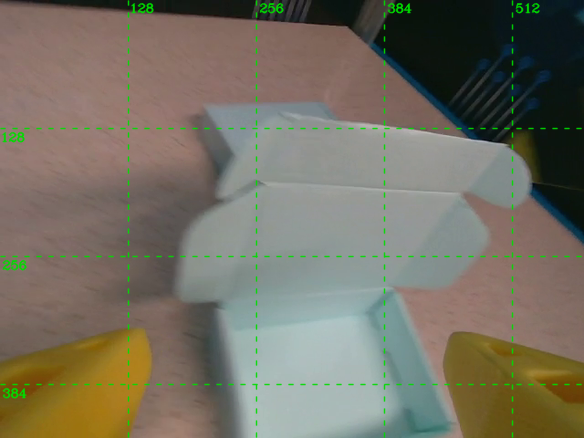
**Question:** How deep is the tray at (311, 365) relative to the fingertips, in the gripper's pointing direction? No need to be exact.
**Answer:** 12 centimeters.

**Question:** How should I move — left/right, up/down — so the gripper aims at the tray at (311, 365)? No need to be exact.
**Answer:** 1 centimeter right, 15 centimeters down.

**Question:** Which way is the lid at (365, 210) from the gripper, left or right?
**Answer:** Right.

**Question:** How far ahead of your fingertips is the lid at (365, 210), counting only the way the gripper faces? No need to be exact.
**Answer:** 13 centimeters.

